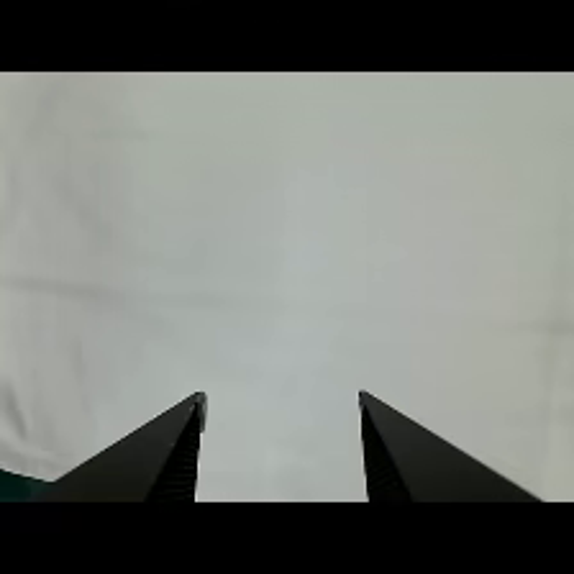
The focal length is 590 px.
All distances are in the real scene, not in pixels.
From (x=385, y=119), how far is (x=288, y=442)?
0.211 m

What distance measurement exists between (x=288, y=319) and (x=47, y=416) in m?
0.198

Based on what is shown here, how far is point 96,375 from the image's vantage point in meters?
0.433

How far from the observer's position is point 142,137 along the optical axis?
39.5 cm

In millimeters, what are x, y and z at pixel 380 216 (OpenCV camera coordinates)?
(78, -61, 348)

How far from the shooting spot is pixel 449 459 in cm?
11.9

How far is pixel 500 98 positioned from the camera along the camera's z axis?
0.316 meters

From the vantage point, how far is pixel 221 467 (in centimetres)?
41.1

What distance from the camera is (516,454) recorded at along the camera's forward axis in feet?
1.119

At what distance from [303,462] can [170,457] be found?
270 mm

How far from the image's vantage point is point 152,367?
41.5 centimetres

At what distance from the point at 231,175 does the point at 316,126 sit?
0.061 m

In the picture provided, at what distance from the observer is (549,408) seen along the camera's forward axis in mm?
331

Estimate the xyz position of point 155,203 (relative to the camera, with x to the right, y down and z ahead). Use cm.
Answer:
(-6.4, -7.8, 39.8)

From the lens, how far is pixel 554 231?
0.317 meters

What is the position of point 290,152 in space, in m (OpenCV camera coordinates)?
(0.026, -0.103, 0.361)

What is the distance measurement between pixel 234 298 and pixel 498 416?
17.6 cm

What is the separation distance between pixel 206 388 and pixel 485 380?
180 mm
